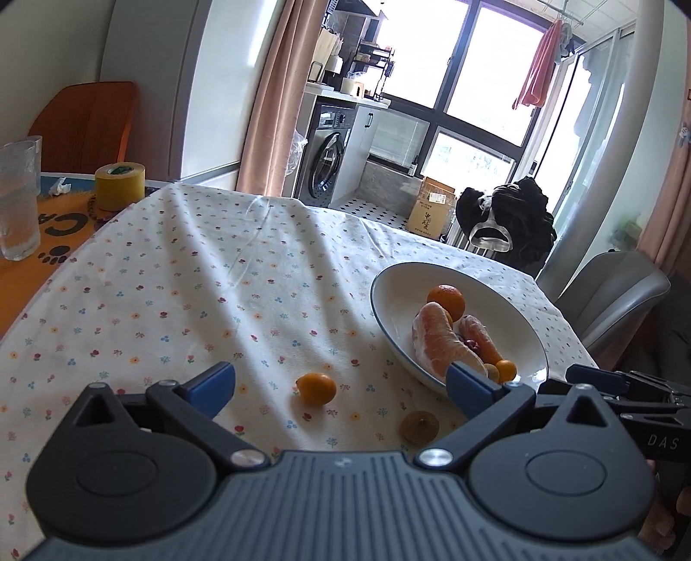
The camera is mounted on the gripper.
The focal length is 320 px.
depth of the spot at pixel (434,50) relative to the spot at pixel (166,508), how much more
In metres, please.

about 2.11 m

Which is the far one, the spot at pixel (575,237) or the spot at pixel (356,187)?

the spot at pixel (356,187)

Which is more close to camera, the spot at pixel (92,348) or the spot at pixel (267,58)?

the spot at pixel (92,348)

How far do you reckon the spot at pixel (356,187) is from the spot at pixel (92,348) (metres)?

about 2.76 m

